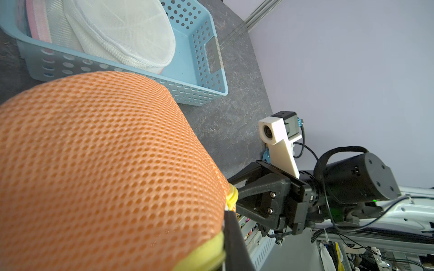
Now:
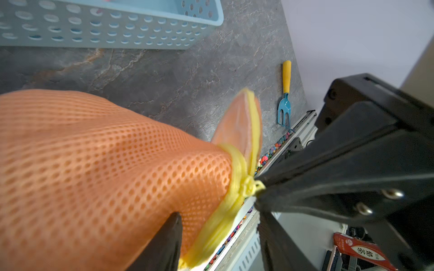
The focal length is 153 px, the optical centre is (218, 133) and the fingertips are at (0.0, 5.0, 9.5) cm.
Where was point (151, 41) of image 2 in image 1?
[180, 98]
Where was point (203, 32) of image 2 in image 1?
[214, 97]
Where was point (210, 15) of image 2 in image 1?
[220, 89]
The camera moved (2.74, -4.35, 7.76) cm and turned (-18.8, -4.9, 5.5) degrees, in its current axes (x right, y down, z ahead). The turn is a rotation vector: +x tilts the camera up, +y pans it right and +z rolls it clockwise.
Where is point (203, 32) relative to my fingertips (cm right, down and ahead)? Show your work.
Same point in image 1: (214, 97)
Lens distortion: small
With the camera's turn undone = (214, 97) rotated by (18.8, 4.9, -5.5) degrees = (221, 37)
Disparity in x = 221 − 203 = 18 px
Pixels from centre = 221 − 218 = 3 px
Depth = (focal length × move right − pixels from centre × move ahead) / disparity = (153 × 2.74 − 3 × 7.76) / 18 = (419.22 − 23.28) / 18 = 395.94 / 18 = 22.0 cm
Right of the camera ≈ -2.2 cm
Down from the camera ≈ -13.7 cm
From the fingertips = (right, down, depth) − fingertips = (-2.2, -13.7, 22.0) − (0.0, 5.0, 9.5) = (-2.2, -18.7, 12.5) cm
Between the fingers? no
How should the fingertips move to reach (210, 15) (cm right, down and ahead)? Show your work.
Same point in image 1: (220, 89)
Lens distortion: small
With the camera's turn undone = (220, 89) rotated by (18.8, 4.9, -5.5) degrees = (227, 26)
Disparity in x = 227 − 210 = 17 px
Pixels from centre = 227 − 218 = 9 px
Depth = (focal length × move right − pixels from centre × move ahead) / disparity = (153 × 2.74 − 9 × 7.76) / 17 = (419.22 − 69.84) / 17 = 349.38 / 17 = 20.6 cm
Right of the camera ≈ -1.1 cm
Down from the camera ≈ -14.9 cm
From the fingertips = (right, down, depth) − fingertips = (-1.1, -14.9, 20.6) − (0.0, 5.0, 9.5) = (-1.1, -19.9, 11.1) cm
Between the fingers? no
